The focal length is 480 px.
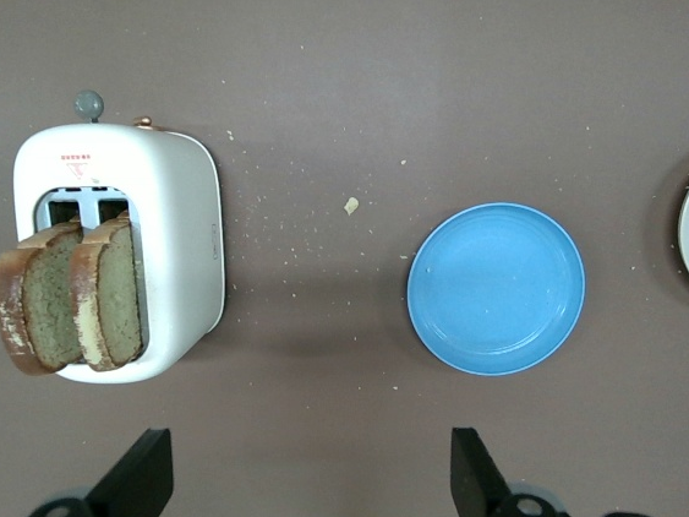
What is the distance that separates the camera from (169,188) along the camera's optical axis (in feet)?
1.293

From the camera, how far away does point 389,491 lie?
600 millimetres

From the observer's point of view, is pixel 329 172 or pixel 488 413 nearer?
pixel 329 172

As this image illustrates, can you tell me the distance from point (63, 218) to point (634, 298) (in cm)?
60.5

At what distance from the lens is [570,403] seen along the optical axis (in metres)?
0.575

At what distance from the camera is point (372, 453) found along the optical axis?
1.939ft

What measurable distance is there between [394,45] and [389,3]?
0.043m

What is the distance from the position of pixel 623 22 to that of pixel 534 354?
0.371m

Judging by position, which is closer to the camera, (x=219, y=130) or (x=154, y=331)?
(x=154, y=331)

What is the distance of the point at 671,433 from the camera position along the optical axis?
58.0cm

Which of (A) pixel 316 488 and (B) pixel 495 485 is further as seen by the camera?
(A) pixel 316 488

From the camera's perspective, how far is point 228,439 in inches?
23.25

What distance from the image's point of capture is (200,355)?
1.874 ft

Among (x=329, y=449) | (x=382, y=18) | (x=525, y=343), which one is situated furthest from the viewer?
(x=329, y=449)

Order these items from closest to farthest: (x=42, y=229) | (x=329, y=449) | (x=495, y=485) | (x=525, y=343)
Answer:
(x=495, y=485) < (x=42, y=229) < (x=525, y=343) < (x=329, y=449)

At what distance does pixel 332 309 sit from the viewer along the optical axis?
1.832ft

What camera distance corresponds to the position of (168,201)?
391 millimetres

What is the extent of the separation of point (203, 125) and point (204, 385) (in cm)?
30.7

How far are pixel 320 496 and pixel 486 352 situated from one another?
28.1 centimetres

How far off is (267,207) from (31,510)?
0.508 meters

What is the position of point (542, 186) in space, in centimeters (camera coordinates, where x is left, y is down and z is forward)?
(-22.2, -8.0, 53.0)

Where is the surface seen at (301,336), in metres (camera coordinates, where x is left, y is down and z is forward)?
(0.051, 0.092, 0.565)

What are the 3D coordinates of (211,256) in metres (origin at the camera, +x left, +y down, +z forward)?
(0.139, -0.002, 0.494)
